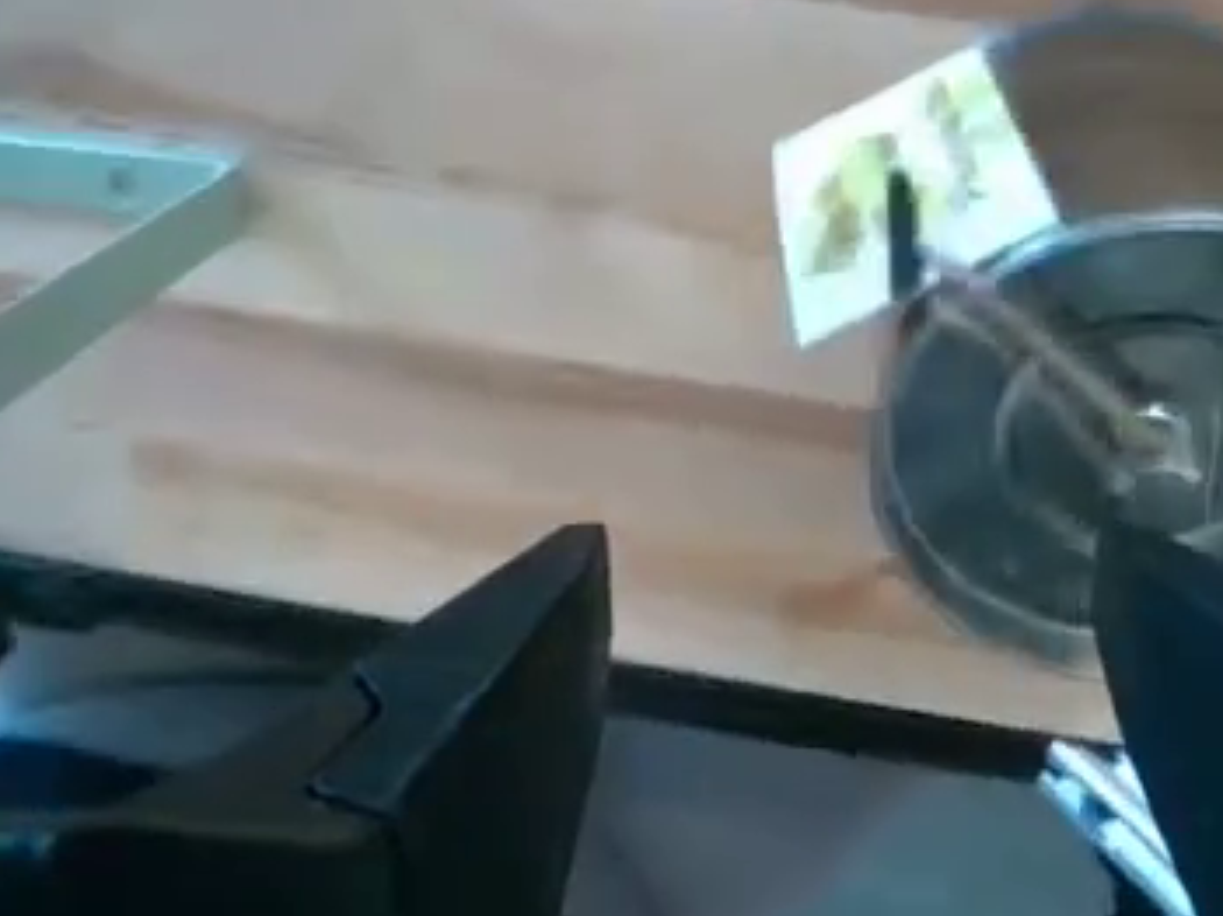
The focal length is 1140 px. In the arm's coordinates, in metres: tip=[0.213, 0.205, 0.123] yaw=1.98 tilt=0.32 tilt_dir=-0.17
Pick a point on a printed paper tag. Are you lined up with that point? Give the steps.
Printed paper tag: at (934, 127)
Spot straight below the gripper: (914, 294)
Gap right in the image ≈ 0.000 m
Gap up in the image ≈ 0.010 m
Image right, in the arm's axes = (cos(yaw), sin(yaw)) = (cos(1.98), sin(1.98)) = (-0.398, 0.917)
Image up, in the arm's axes = (-sin(yaw), cos(yaw)) = (-0.917, -0.398)
Move = gap right × image right + gap up × image up = 0.000 × (-0.398, 0.917) + 0.010 × (-0.917, -0.398) = (-0.009, -0.004) m
New position = tip + move = (0.213, 0.205) + (-0.009, -0.004) = (0.204, 0.201) m
Distance to move = √((-0.009)² + (-0.004)²) = 0.010 m
Lined up (within 0.02 m)? 0.010 < 0.02, so yes
